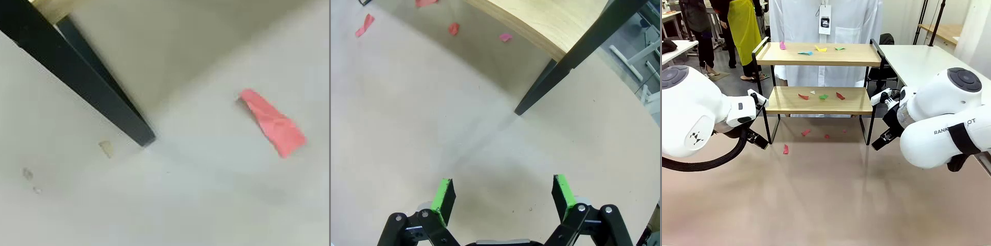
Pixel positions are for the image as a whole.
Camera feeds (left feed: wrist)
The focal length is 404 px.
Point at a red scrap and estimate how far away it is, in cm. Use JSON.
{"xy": [271, 120], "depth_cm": 24.1}
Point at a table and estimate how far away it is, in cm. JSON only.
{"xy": [139, 239], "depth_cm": 24.7}
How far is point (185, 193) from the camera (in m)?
0.245
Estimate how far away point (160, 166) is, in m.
0.251
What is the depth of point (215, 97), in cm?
25.0
